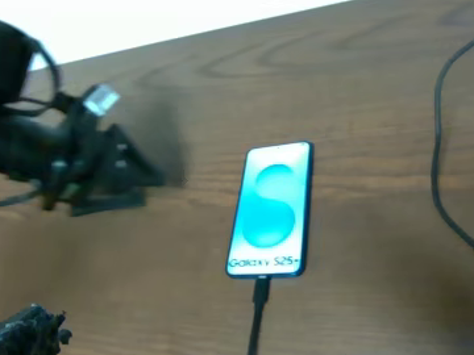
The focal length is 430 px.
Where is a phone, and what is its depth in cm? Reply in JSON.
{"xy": [266, 254], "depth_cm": 40.0}
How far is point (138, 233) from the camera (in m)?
0.48
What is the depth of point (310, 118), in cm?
49.8
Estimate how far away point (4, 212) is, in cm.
58.3
